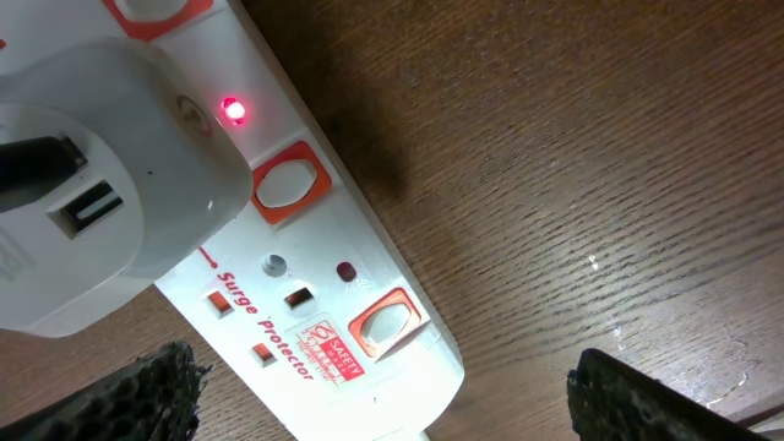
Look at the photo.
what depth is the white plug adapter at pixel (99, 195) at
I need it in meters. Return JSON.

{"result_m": 0.074}

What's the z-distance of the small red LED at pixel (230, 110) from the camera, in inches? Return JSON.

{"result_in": 4.1}

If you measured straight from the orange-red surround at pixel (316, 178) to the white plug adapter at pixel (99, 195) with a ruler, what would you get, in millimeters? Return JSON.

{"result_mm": 52}

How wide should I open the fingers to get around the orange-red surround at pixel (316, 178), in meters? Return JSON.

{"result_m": 0.022}

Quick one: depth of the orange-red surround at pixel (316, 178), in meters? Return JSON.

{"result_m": 0.113}

